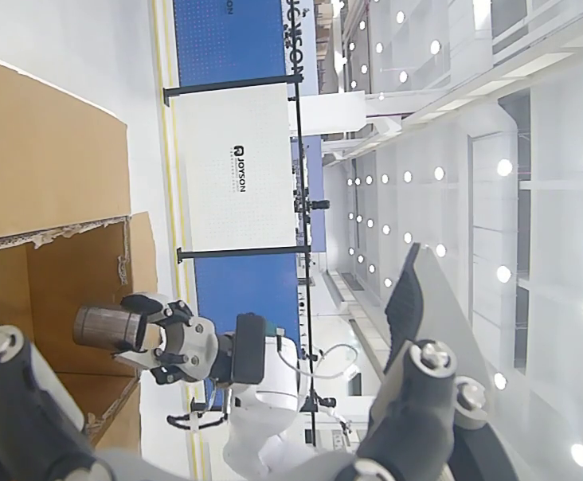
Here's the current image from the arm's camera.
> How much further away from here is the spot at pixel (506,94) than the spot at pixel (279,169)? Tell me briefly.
Depth difference is 1.79 m.
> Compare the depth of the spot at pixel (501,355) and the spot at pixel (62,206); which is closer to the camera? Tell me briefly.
Going with the spot at pixel (62,206).
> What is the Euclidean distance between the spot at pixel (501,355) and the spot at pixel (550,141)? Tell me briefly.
Roughly 2.69 m.
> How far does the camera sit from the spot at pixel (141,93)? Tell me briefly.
Roughly 2.52 m from the viewpoint.
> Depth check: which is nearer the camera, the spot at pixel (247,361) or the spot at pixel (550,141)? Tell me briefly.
Going with the spot at pixel (247,361).
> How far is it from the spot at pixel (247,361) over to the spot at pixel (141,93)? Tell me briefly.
Around 2.63 m.
